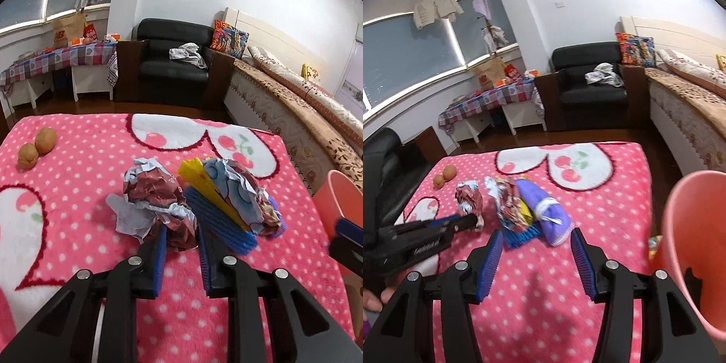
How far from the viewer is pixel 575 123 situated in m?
1.407

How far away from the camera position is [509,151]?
36.9 cm

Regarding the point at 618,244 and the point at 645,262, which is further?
the point at 618,244

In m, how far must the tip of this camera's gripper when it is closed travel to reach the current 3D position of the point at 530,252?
0.078

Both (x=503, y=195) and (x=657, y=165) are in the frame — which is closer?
(x=503, y=195)

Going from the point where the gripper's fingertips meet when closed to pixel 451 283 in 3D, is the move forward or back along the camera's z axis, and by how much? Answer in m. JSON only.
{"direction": "back", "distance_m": 0.070}

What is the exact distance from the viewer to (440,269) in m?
0.193

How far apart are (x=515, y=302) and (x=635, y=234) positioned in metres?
0.148

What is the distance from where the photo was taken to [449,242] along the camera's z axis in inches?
5.14

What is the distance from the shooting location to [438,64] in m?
1.527

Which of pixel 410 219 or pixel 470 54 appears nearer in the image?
pixel 410 219

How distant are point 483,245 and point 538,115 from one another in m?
1.392

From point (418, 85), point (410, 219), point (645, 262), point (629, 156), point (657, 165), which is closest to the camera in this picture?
point (645, 262)

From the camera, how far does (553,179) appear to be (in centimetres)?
28.0

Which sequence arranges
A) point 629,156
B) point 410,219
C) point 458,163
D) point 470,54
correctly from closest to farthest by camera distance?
point 629,156 < point 410,219 < point 458,163 < point 470,54

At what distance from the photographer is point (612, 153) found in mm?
276

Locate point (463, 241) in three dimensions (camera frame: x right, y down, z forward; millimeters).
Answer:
(-121, 89, 226)

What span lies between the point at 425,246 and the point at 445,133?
219.7cm

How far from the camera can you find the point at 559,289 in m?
0.149

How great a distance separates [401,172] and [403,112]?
0.758m

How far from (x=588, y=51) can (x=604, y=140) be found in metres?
1.012

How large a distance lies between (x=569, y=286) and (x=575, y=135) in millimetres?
1389

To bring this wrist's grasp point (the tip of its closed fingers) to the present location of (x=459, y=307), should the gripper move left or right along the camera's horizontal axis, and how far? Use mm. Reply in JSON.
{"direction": "left", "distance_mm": 28}

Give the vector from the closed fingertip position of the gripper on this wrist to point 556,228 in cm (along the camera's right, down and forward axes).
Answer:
(1.8, 1.0, 6.0)

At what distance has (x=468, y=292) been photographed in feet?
0.188

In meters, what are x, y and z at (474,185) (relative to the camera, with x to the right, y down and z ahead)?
(-0.104, 0.005, 0.241)

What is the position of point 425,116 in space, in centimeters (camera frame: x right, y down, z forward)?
(-135.7, -77.9, 153.4)
